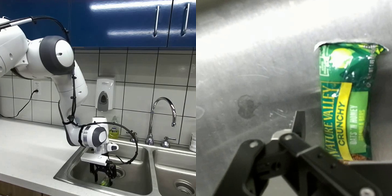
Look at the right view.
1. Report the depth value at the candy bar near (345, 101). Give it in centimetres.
14.1 cm
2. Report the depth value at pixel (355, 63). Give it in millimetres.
132 mm
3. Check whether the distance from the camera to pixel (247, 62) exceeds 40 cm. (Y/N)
N
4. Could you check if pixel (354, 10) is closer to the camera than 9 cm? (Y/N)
N
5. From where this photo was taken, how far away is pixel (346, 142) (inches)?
5.9 in
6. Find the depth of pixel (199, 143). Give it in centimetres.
22.5 cm
